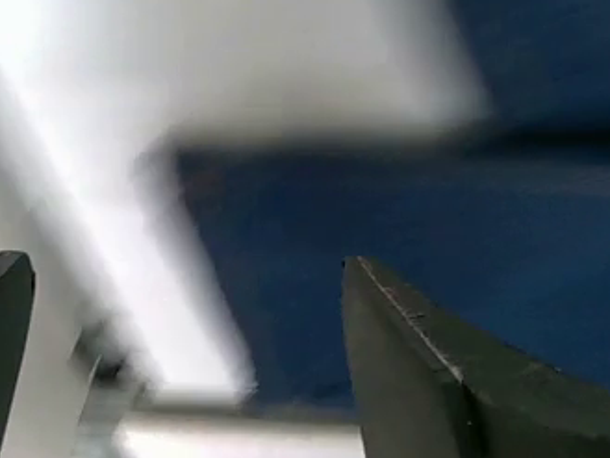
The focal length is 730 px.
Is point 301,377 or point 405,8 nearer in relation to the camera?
point 405,8

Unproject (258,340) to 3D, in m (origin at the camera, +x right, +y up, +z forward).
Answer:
(-0.020, -0.047, 0.313)

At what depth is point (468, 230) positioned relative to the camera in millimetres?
250

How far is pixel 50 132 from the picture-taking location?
0.239 metres

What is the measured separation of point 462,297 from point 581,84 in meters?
0.096

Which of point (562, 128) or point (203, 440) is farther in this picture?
point (203, 440)

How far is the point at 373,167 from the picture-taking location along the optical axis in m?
0.235

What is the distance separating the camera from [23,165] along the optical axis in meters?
0.252

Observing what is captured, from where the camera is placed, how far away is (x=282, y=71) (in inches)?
8.36

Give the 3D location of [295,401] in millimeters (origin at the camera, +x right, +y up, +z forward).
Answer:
(-5, -80, 345)

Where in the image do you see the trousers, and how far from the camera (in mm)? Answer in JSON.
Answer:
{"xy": [594, 275], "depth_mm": 258}

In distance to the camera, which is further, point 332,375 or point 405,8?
point 332,375

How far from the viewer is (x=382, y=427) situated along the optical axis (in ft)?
0.393

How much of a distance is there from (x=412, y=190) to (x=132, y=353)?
0.535ft

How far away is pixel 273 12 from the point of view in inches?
7.81

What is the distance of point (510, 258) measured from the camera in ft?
0.843

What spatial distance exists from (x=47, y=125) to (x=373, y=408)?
16.1cm

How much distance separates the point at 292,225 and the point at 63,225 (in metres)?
0.089
